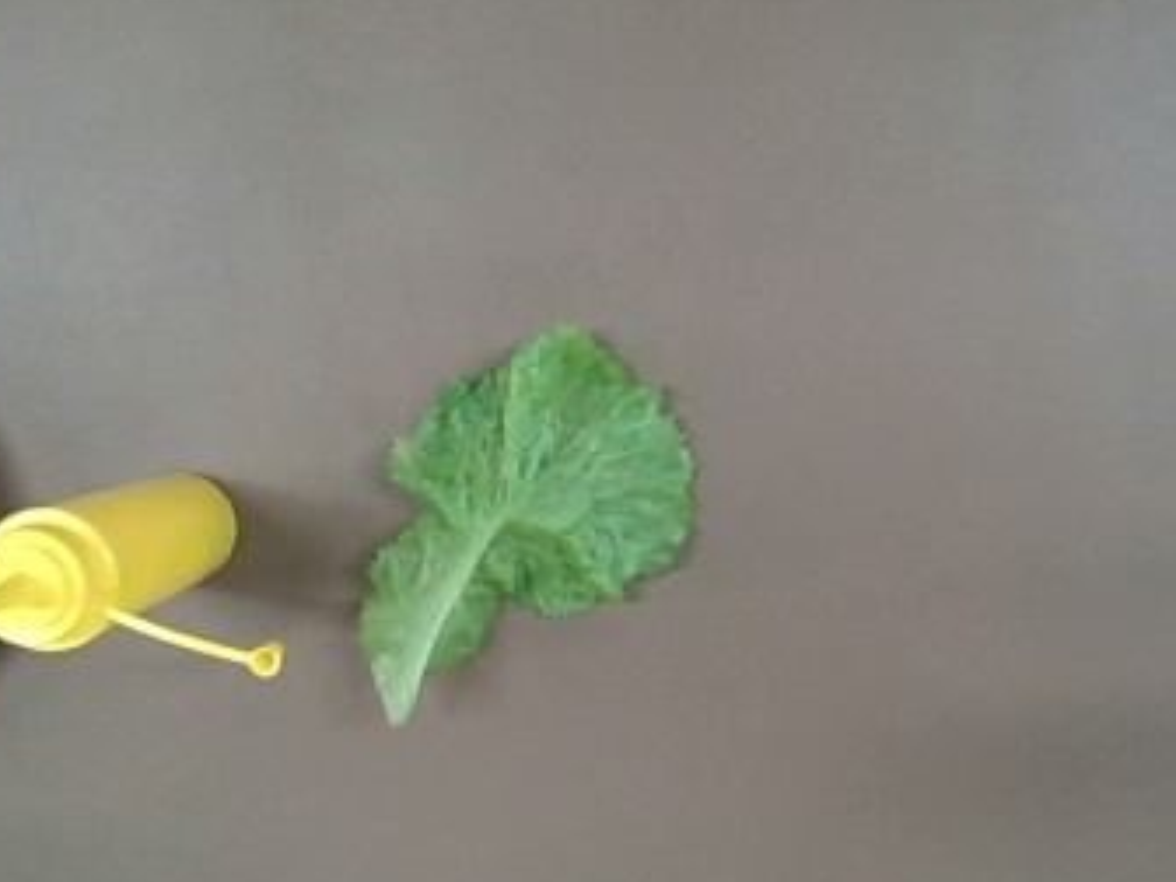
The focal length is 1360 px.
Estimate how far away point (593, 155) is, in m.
0.561
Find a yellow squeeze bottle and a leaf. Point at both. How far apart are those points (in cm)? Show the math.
Yellow squeeze bottle: at (75, 568), depth ~ 43.3 cm
Leaf: at (547, 463), depth ~ 55.8 cm
Offset in the image plane ~ 14.8 cm
Depth offset = 55.8 - 43.3 = 12.5 cm
Total distance = sqrt(offset in the image plane**2 + depth offset**2) = sqrt(14.8**2 + 12.5**2) = 19.4 cm
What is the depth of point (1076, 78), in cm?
55.5
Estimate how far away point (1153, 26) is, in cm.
55.2
